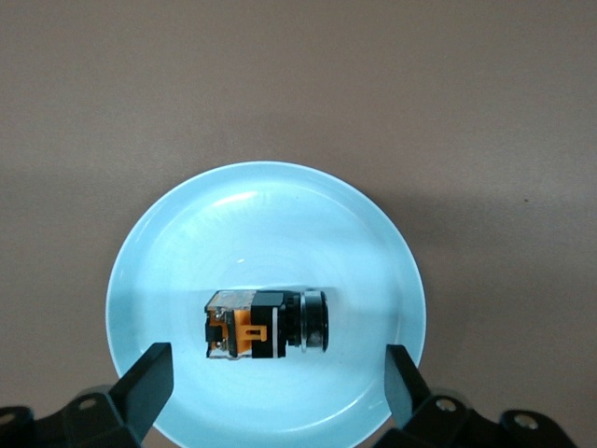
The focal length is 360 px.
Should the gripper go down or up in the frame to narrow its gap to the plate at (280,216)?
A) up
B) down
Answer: A
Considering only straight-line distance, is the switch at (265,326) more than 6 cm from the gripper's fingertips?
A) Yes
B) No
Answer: B
